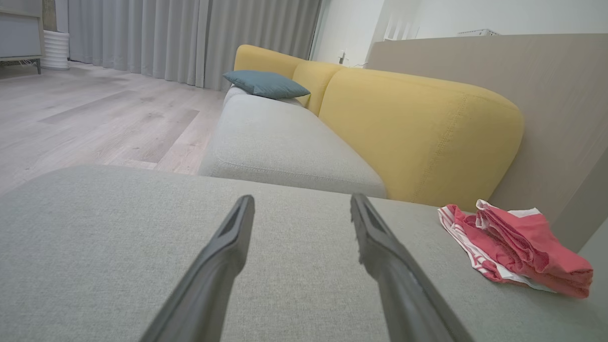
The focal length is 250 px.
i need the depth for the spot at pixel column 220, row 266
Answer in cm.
About 6.9 cm from the camera.
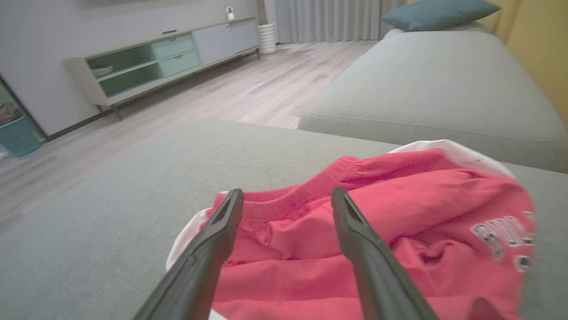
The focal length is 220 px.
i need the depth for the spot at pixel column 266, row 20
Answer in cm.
About 309.3 cm from the camera.
